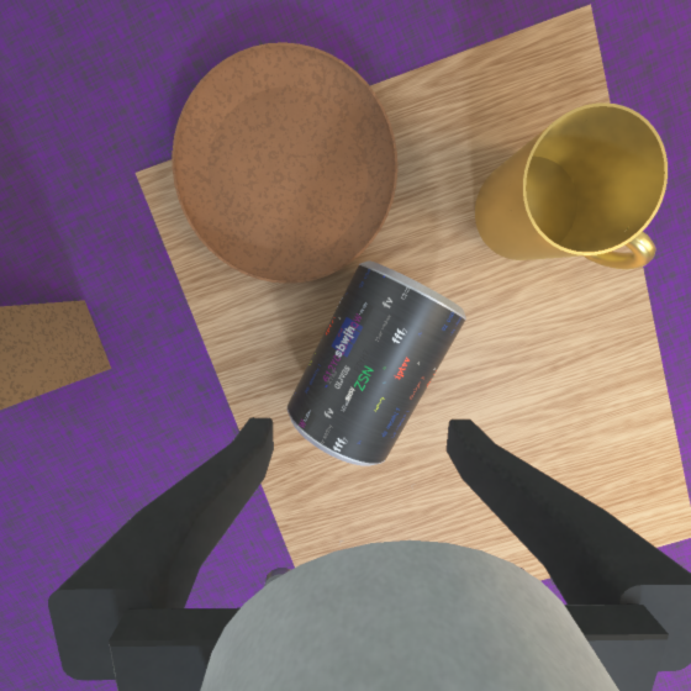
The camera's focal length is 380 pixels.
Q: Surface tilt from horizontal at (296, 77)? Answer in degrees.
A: 23°
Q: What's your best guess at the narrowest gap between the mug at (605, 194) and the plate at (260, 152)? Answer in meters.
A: 0.057 m
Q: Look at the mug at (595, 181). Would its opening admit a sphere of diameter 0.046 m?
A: Yes
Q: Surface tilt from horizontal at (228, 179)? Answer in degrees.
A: 0°
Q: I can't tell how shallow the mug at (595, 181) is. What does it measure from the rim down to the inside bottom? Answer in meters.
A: 0.069 m
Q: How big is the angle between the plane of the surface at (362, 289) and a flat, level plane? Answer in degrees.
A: 54°
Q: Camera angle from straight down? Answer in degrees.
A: 10°
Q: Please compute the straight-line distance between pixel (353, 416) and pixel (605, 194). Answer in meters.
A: 0.203 m
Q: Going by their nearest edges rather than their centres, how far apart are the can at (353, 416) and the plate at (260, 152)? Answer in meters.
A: 0.010 m
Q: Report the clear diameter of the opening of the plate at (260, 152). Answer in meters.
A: 0.143 m
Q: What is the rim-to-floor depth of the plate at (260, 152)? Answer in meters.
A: 0.013 m
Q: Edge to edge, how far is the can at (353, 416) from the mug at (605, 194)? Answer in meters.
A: 0.049 m
